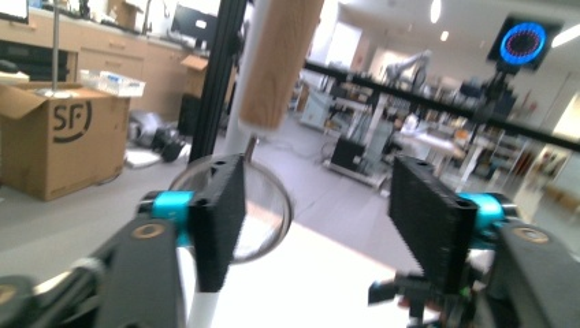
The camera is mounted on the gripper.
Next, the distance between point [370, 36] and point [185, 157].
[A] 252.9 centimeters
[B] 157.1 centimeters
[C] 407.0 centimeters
[C]
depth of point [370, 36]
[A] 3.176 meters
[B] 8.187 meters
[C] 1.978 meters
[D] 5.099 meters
[D]
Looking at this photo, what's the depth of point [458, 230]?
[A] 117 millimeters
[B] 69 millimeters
[B]
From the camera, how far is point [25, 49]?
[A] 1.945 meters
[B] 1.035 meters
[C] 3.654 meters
[A]
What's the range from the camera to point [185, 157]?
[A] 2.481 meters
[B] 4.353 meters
[A]
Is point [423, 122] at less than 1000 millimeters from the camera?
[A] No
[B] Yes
[A]
